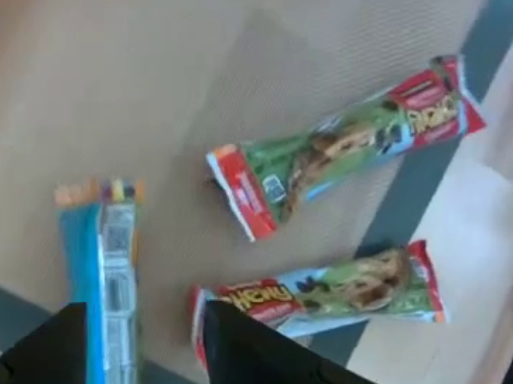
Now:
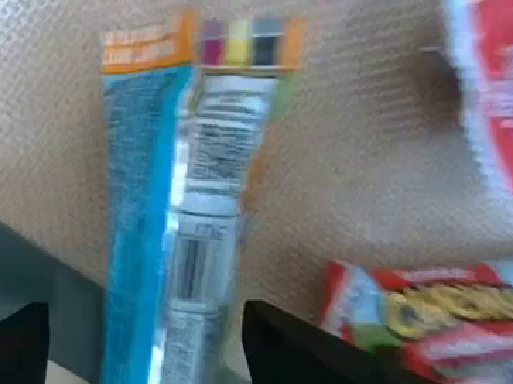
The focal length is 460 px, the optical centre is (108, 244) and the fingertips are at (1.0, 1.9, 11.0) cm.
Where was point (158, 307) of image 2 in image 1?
[101, 319]
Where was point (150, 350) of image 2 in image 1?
[100, 347]
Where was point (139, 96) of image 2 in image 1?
[77, 218]
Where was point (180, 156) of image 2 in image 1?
[100, 242]
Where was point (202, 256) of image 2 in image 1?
[118, 287]
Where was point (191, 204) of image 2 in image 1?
[108, 263]
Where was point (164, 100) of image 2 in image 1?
[89, 219]
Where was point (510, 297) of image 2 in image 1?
[283, 290]
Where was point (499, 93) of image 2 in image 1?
[239, 194]
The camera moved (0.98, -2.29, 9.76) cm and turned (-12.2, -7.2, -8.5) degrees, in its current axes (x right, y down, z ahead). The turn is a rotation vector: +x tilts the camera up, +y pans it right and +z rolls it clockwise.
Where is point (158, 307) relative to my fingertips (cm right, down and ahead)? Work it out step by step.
Match in image 1: (101, 319)
Lens distortion: small
Corrected for the turn = (101, 319) rotated by (12.2, 7.2, 8.5) degrees = (155, 223)
Disparity in y = 223 − 307 = -84 px
Pixels from centre = 223 − 244 = -21 px
Depth = (focal length × move down − pixels from centre × move ahead) / disparity = (460 × (-2.29) − (-21) × 9.76) / (-84) = (-1053.4 − (-204.96)) / (-84) = -848.44 / (-84) = 10.1 cm
Right of the camera = (x − centre x) × depth / focal length = (158 − 108) × 10.1 / 460 = 1.1 cm
Down from the camera = (y − centre y) × depth / focal length = (307 − 244) × 10.1 / 460 = 1.4 cm
From the fingertips = (right, down, depth) − fingertips = (1.1, 1.4, 10.1) − (1.0, 1.9, 11.0) = (0.1, -0.5, -0.9) cm
Between the fingers? yes
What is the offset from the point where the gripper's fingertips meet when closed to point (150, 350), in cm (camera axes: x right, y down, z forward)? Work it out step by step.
Match in image 1: (100, 347)
Lens distortion: small
Corrected for the turn = (100, 347) rotated by (12.2, 7.2, 8.5) degrees = (150, 250)
Disparity in y = 250 − 350 = -100 px
Pixels from centre = 250 − 244 = 6 px
Depth = (focal length × move down − pixels from centre × move ahead) / disparity = (460 × (-2.29) − 6 × 9.76) / (-100) = (-1053.4 − 58.56) / (-100) = -1111.96 / (-100) = 11.1 cm
Right of the camera = (x − centre x) × depth / focal length = (150 − 108) × 11.1 / 460 = 1.0 cm
Down from the camera = (y − centre y) × depth / focal length = (350 − 244) × 11.1 / 460 = 2.6 cm
From the fingertips = (right, down, depth) − fingertips = (1.0, 2.6, 11.1) − (1.0, 1.9, 11.0) = (0.0, 0.7, 0.1) cm
Between the fingers? yes
